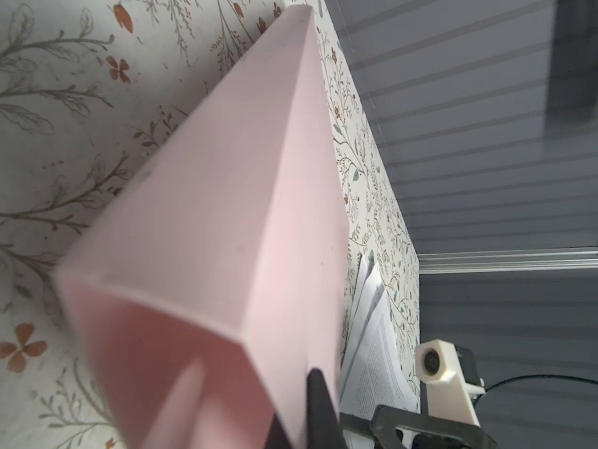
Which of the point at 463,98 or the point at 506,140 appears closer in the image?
the point at 463,98

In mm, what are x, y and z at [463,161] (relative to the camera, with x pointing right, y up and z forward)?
(326, 117, 623)

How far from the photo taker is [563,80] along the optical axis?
464mm

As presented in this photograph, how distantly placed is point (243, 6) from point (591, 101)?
55.2cm

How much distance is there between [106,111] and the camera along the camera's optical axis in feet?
0.468

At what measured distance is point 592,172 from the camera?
58.1cm

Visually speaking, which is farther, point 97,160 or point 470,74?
point 470,74

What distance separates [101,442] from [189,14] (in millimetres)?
211

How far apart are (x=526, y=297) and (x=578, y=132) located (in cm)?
40.4

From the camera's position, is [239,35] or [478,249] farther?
[478,249]

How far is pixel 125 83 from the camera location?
0.497 ft

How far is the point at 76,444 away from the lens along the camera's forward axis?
0.410ft

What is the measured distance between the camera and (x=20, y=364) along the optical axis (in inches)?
4.39

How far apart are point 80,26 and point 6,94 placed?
44 millimetres

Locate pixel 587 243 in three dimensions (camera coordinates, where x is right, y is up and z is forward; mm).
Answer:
(671, -40, 734)

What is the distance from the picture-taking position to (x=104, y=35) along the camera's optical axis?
14.4 centimetres

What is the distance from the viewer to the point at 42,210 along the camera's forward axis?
4.70 inches

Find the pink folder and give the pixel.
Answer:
(222, 217)
